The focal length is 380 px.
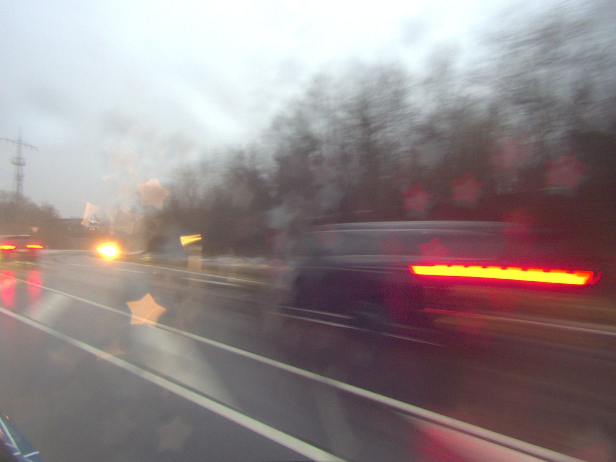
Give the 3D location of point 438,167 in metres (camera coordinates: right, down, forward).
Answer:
(5.16, -2.46, 15.24)

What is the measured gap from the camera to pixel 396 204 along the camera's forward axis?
15285 mm

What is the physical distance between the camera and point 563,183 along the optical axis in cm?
1184

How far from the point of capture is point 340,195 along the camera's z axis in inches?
706

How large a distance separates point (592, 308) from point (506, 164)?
10.9 metres

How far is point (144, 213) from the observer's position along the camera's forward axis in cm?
4071

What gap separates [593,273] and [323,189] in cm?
1584

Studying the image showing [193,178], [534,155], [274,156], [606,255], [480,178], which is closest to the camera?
[606,255]

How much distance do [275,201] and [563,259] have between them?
17.9 metres

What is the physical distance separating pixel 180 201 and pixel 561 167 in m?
28.3

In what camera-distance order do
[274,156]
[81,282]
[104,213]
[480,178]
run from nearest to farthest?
[81,282], [480,178], [274,156], [104,213]

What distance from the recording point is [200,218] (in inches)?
1149

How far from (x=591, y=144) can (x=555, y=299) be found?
12.1m

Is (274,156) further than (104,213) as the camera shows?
No

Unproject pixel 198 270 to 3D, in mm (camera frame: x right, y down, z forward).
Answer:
(-5107, 1771, 17838)

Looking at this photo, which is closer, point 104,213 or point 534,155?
point 534,155

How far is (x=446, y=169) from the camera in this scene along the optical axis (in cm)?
1403

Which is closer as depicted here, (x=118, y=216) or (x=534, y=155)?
(x=534, y=155)

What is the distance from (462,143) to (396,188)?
12.0ft

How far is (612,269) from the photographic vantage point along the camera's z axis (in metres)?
3.40

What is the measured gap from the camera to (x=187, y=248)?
28907 mm

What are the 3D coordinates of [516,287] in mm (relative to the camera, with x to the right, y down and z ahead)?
(1997, 526, 3706)

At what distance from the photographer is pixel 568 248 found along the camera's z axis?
12.0 ft
